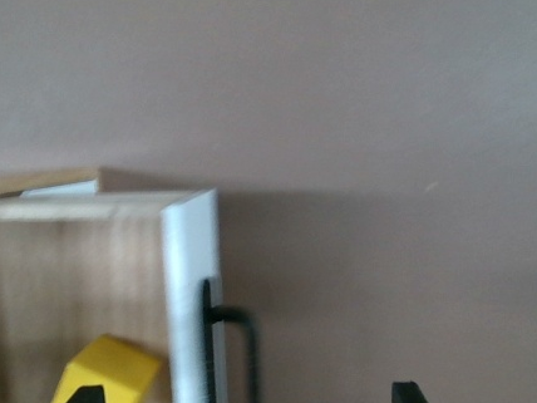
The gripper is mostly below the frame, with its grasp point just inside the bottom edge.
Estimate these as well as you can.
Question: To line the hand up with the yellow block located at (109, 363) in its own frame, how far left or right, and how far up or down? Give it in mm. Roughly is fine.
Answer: 108 millimetres to the left, 65 millimetres down.

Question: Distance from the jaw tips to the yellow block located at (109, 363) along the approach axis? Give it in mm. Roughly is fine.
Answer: Approximately 170 millimetres.

